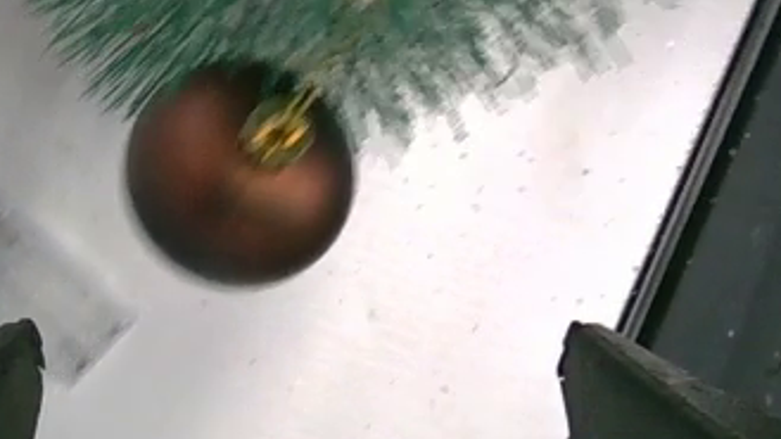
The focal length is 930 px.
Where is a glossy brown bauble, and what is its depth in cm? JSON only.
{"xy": [238, 221], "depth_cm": 17.7}
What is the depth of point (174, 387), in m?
0.338
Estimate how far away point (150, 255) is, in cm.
33.1
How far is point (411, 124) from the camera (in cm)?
35.0
